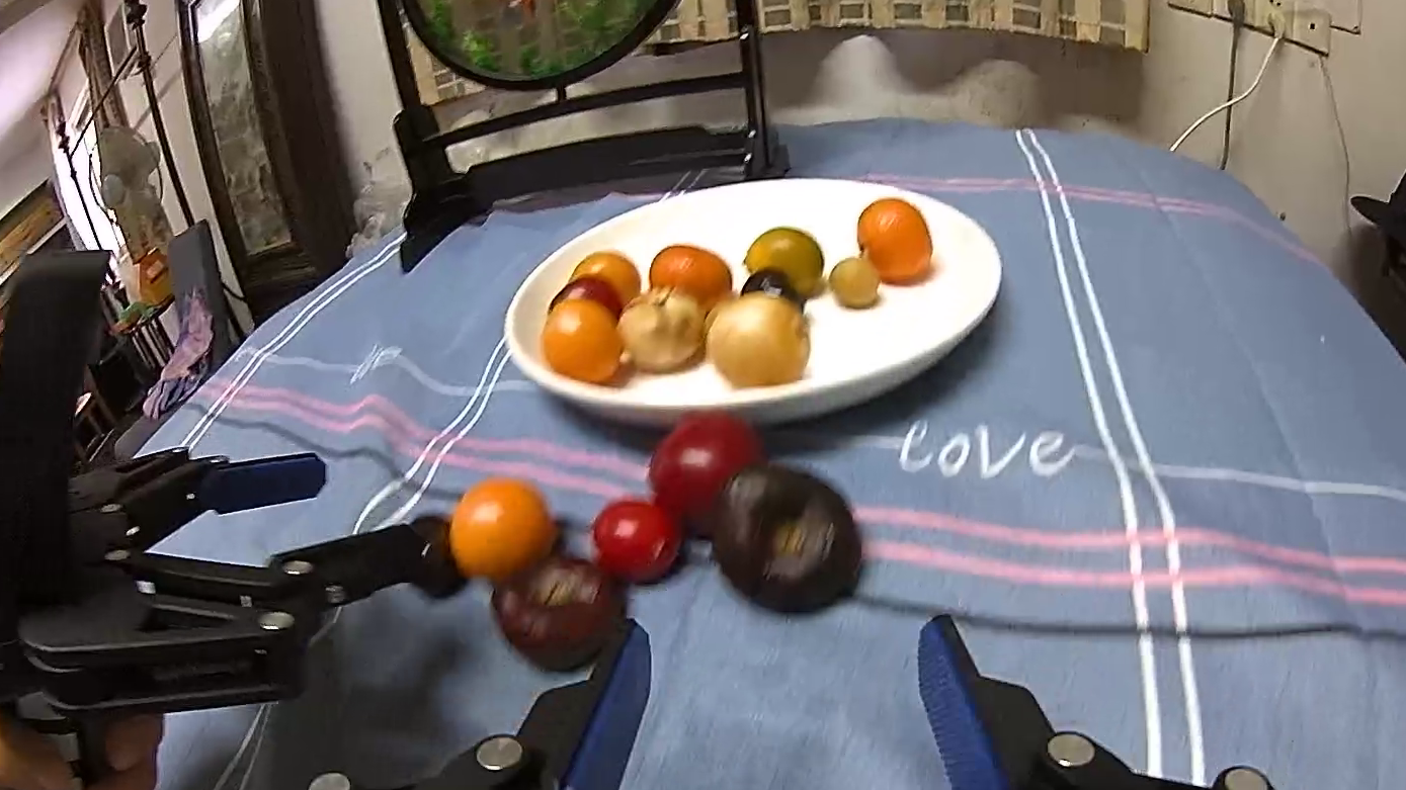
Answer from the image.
Between the white plate at (962, 281) and the dark purple fruit at (788, 546), what's the distance? Reply in plain English.

Somewhere around 19.0 centimeters.

Which is farther out, the white plate at (962, 281) or the dark purple fruit at (788, 546)? Reply in plain English.

The white plate, I'd say.

Measure the width of the dark purple fruit at (788, 546) from the image. Reply in plain English.

Around 4.6 centimeters, I'd say.

